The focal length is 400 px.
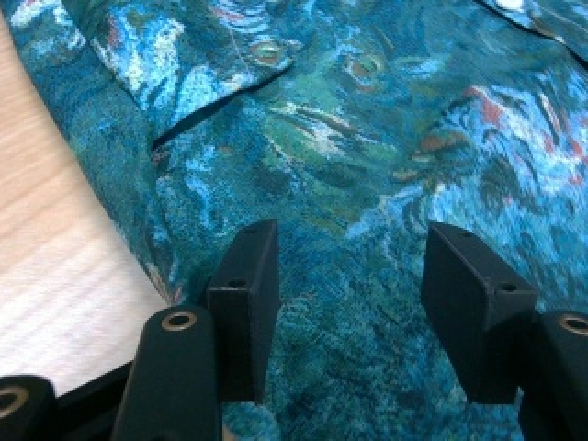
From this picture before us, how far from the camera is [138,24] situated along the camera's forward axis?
0.398 feet

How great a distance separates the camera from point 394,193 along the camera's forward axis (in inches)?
4.83

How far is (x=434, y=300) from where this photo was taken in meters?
0.10

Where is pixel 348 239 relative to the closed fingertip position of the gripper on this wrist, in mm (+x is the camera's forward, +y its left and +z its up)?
(2, -1, 2)

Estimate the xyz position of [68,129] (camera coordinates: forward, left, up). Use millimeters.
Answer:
(117, 65, 26)

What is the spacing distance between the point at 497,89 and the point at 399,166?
5.8 cm

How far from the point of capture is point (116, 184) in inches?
4.17

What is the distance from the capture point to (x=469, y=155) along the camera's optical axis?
0.13 m

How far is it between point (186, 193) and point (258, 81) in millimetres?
47

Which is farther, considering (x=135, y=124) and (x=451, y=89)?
(x=451, y=89)

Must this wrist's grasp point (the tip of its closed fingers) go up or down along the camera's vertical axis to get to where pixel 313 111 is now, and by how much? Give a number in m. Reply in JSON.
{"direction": "up", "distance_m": 0.045}

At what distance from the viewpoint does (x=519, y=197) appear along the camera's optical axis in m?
0.13

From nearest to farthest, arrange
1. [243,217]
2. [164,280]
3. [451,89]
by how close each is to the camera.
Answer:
1. [164,280]
2. [243,217]
3. [451,89]

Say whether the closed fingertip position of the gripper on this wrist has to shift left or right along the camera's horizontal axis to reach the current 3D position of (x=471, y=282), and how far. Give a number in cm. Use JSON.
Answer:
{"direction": "right", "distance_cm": 1.8}

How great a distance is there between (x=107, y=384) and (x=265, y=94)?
0.10m

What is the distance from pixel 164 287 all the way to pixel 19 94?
3.47 inches

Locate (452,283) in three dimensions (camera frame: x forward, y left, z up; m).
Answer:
(0.080, -0.033, -0.013)

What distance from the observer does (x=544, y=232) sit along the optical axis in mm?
127

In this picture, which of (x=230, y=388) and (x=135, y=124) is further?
(x=135, y=124)

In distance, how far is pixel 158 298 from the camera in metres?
0.11

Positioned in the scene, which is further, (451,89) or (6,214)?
(451,89)

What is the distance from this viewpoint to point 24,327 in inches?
3.95

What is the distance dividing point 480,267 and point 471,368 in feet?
0.06

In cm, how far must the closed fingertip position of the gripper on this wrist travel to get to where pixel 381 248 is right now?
1.1

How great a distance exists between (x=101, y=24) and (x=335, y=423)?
0.432ft

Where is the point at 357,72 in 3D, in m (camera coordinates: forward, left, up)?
(0.148, -0.024, 0.055)

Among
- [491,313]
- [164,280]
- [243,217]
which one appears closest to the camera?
[491,313]
